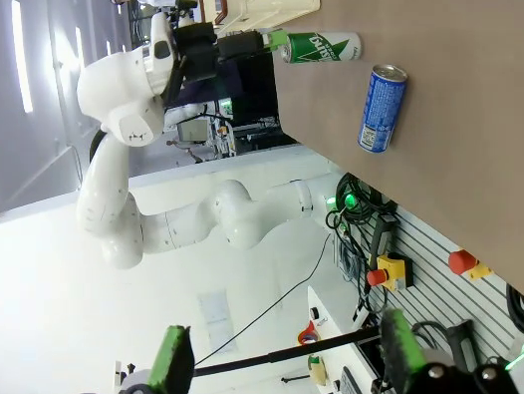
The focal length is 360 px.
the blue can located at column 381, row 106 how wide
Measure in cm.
around 5.2 cm
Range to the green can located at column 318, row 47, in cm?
around 53.2 cm
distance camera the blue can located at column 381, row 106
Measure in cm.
around 48.9 cm
